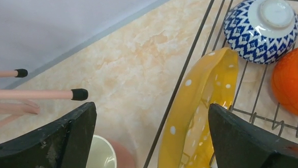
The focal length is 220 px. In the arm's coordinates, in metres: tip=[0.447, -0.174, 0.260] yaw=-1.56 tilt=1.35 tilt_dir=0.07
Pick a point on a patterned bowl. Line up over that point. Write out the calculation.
Patterned bowl: at (262, 21)
Going straight down, the gripper lands at: (166, 127)
Error right in the picture ≈ 0.126 m
Error up in the picture ≈ 0.167 m
Picture right, in the arm's axes = (cos(yaw), sin(yaw)) = (cos(-1.56), sin(-1.56)) = (0.011, -1.000)
Picture up, in the arm's axes = (-sin(yaw), cos(yaw)) = (1.000, 0.011)
Move = error right · picture right + error up · picture up = 0.126 · (0.011, -1.000) + 0.167 · (1.000, 0.011) = (0.168, -0.124) m
Goal = tip + move = (0.447, -0.174) + (0.168, -0.124) = (0.615, -0.298) m
Length of the move = √(0.168² + (-0.124)²) = 0.209 m
Lined up before moving (within 0.02 m)? 0.209 ≥ 0.02, so no
